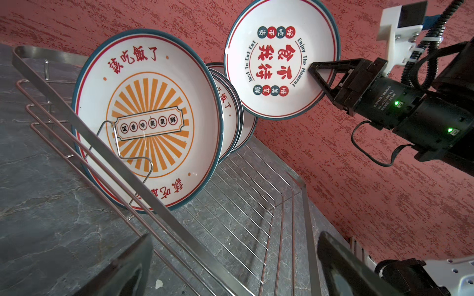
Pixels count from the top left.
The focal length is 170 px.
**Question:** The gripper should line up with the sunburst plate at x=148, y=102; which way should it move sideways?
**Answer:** left

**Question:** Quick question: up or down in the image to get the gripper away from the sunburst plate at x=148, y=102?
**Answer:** down

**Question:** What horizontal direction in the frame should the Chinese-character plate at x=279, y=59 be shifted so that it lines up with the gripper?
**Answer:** left

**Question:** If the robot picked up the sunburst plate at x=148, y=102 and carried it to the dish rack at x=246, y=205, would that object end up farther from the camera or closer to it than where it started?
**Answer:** farther

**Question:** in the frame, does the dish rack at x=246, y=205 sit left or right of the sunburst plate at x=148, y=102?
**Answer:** right

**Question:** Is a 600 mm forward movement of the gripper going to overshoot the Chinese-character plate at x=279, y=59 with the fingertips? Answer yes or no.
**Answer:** yes

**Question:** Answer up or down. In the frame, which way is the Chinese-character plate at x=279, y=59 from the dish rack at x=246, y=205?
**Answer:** up

